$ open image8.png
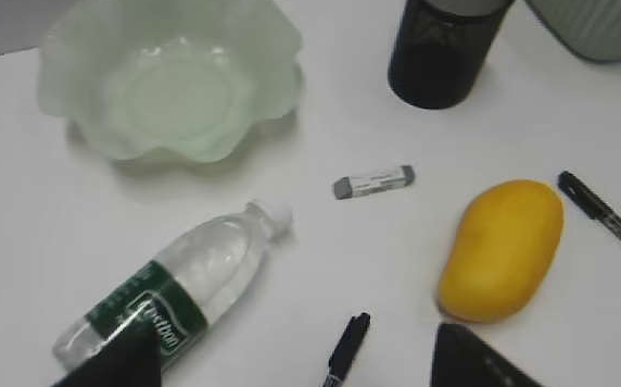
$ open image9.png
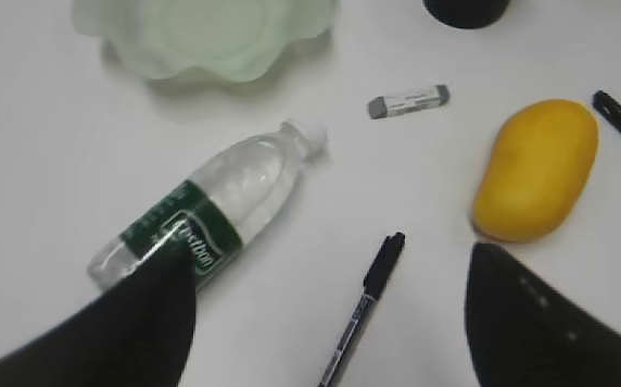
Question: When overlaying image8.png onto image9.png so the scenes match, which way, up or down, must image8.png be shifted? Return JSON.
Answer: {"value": "up"}

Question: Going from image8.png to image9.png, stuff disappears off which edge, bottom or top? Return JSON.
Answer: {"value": "top"}

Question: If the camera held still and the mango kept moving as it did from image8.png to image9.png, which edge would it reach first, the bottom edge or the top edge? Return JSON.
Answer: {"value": "the top edge"}

